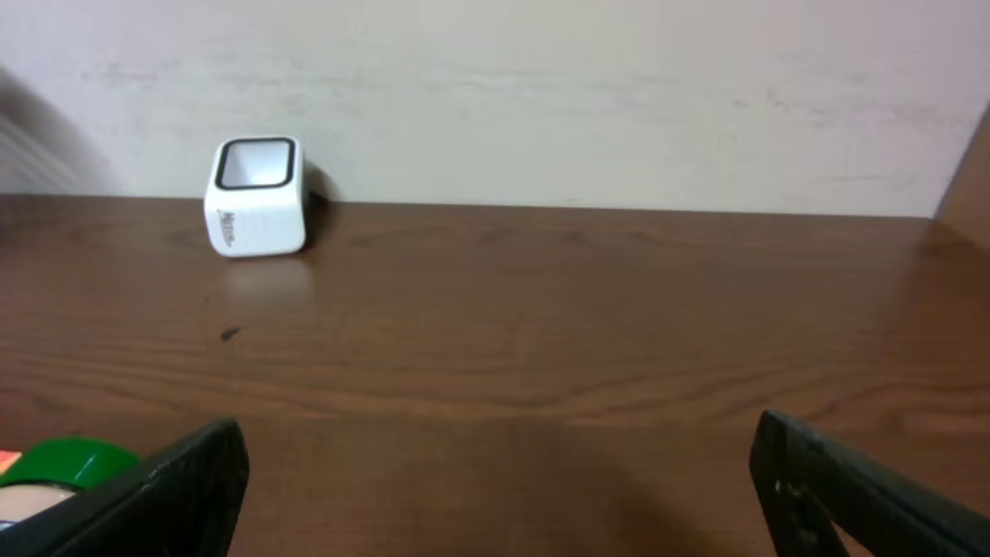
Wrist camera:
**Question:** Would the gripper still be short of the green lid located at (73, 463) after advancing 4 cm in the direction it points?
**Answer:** Yes.

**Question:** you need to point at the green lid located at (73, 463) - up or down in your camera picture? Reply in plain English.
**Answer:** Direction: down.

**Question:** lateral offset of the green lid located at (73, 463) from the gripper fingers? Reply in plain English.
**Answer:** Roughly 17.6 cm to the left for the green lid located at (73, 463).

